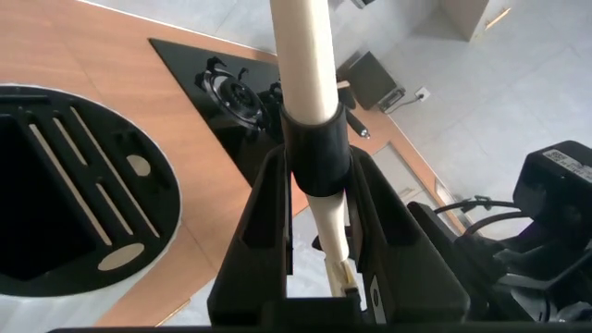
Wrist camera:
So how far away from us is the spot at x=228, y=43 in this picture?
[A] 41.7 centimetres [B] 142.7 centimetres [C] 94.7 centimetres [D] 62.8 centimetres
[C] 94.7 centimetres
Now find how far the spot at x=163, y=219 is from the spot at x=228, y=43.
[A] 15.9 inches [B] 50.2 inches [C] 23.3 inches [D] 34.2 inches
[D] 34.2 inches
